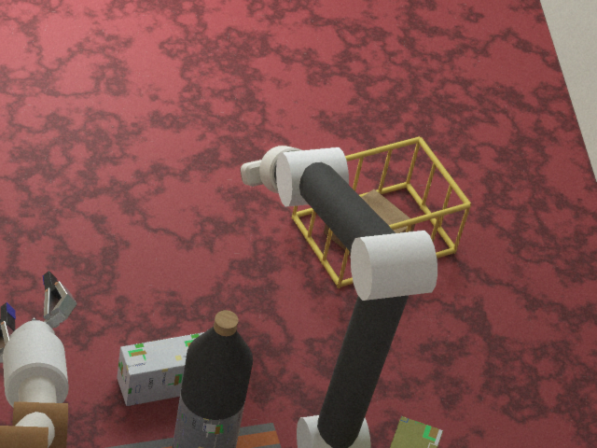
| measured depth of the box near 153,369 | 2.4 m |
| measured depth of the spot at 178,421 | 2.3 m |
| distance between the box near 153,369 and the bottle near 214,387 | 0.2 m |
| closer to viewer the bottle near 214,387 vs the spot at 179,336 | The bottle near 214,387 |
| range the spot at 594,365 to the spot at 178,421 | 0.7 m |
| the spot at 326,443 or the spot at 594,365 farther away | The spot at 594,365 |
| the spot at 331,234 depth (from camera) | 2.6 m |
| the spot at 437,223 distance from lens | 2.6 m |
